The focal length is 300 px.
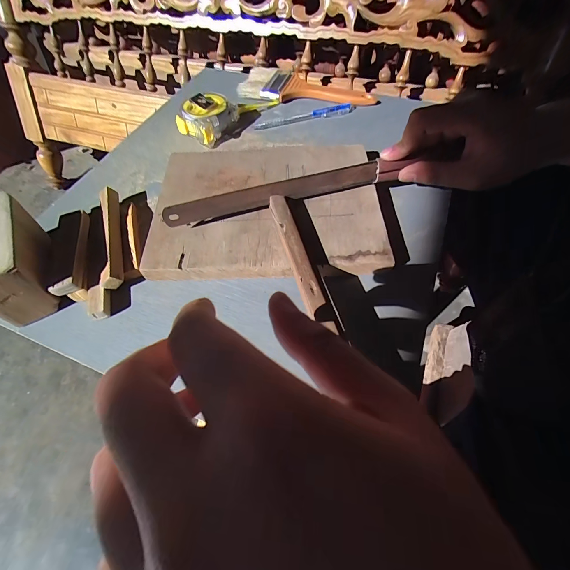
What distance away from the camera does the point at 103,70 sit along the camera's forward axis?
0.895 metres

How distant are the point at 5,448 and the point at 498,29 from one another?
1374mm

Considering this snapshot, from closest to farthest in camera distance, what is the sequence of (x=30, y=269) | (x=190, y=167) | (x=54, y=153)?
(x=30, y=269) → (x=190, y=167) → (x=54, y=153)

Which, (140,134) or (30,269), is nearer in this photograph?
(30,269)

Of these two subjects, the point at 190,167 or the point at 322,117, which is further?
the point at 322,117

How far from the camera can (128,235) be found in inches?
11.28

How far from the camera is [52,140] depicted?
3.236 ft

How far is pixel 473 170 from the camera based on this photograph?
0.265 metres

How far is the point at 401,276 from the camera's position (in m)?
0.265

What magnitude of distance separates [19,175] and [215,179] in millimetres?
1298

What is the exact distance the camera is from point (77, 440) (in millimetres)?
671

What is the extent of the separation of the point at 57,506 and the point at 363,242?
795mm

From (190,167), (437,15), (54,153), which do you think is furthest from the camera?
(54,153)

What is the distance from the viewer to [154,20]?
0.732 meters

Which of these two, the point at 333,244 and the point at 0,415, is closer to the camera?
the point at 333,244

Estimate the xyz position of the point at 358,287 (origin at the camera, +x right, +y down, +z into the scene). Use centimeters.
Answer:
(6.5, 0.2, 26.2)

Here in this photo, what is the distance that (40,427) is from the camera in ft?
2.251

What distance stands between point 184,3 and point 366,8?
438mm

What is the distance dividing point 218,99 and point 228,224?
204 mm

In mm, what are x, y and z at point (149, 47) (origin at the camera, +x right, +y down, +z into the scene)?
(-345, -602, 757)

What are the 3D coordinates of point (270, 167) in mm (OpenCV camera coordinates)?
(-15, -124, 316)

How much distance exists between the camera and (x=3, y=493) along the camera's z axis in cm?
62.0

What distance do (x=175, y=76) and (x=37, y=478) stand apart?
3.446ft
